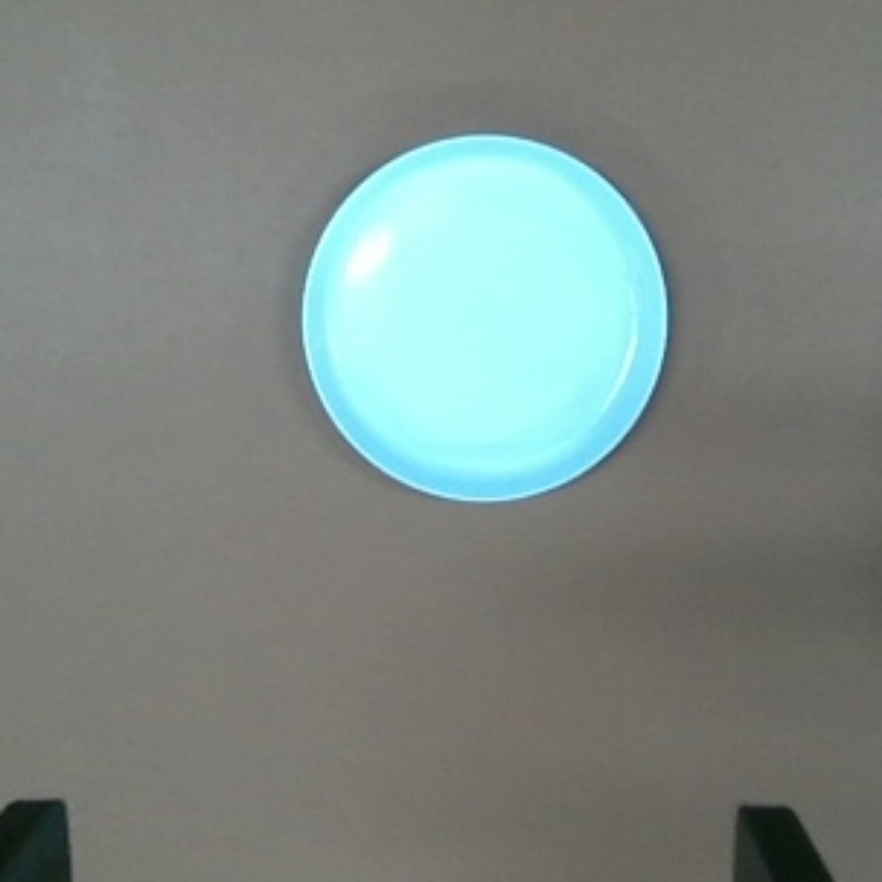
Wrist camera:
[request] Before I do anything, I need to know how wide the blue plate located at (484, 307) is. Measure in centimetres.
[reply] 18.5 centimetres.
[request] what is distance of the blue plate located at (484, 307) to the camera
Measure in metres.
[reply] 0.588 metres.
